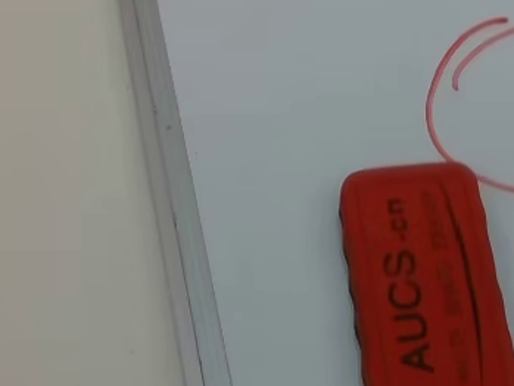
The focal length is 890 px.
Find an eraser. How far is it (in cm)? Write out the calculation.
Location: (426, 302)
Edges: (354, 308), (500, 287)
Size in the image = √((500 − 354)² + (308 − 287)²) = 148 px
Actual size ≈ 5.9 cm
Depth = focal length × actual size ÷ size in the image = 890 × 5.9 ÷ 148 = 35.5 cm
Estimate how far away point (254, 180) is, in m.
0.389
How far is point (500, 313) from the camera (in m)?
0.351
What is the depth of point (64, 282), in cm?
36.5
